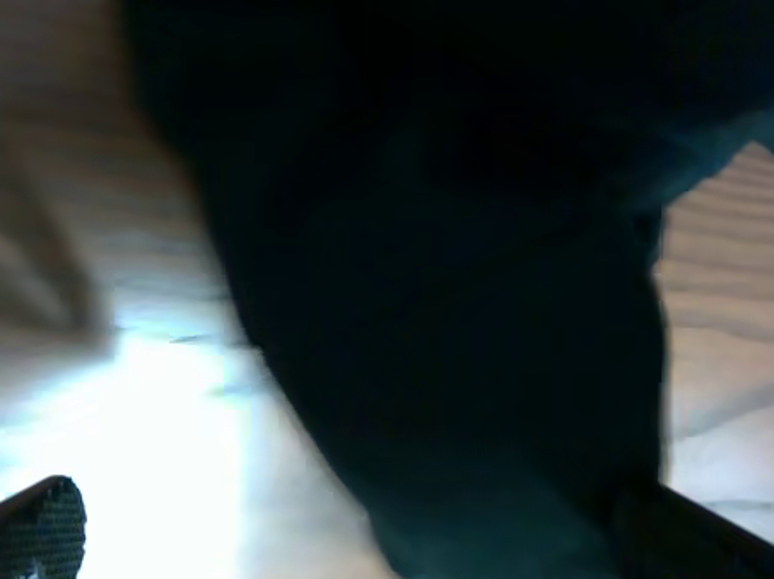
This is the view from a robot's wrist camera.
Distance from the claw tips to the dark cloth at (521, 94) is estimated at 0.09 m.
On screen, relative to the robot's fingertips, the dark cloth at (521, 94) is higher.
